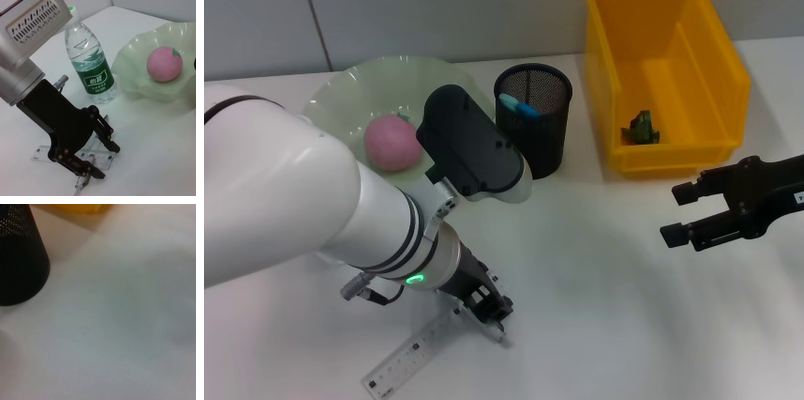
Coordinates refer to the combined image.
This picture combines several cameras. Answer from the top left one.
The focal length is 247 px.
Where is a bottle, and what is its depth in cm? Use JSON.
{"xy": [91, 65], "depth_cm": 41.5}
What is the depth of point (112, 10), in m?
0.84
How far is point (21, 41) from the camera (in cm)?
22.9
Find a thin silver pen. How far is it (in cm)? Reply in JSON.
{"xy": [81, 186], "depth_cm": 33.7}
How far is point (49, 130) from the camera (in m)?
0.27
